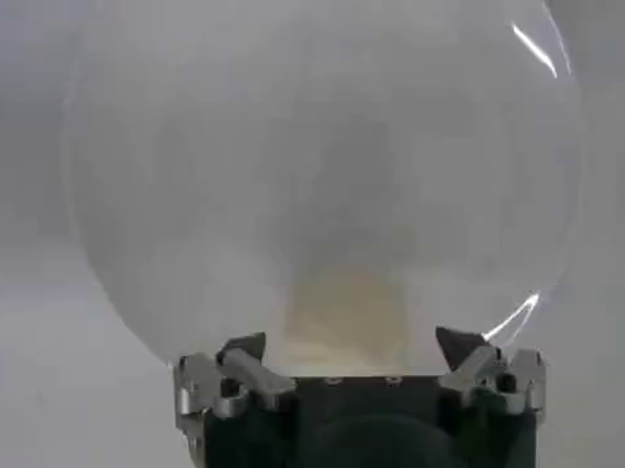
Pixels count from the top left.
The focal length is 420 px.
please estimate depth for point <539, 298>
~28.7 cm
Compare point <187, 345> with point <573, 421>: which one is closer to the camera?
point <187, 345>
How far does the camera sit from point <60, 282>?
~24.6 cm
Determine the distance from point <564, 220> to point <187, 345>.
~25.7 cm
Please report the distance between the lens and point <162, 135>.
~23.8 cm
I'm wondering how far point <162, 135> is from point <60, 282>.
~10.5 cm
please estimate depth for point <564, 220>
~27.1 cm
If I'm looking through this camera, how far away is point <425, 121>?
~26.1 cm
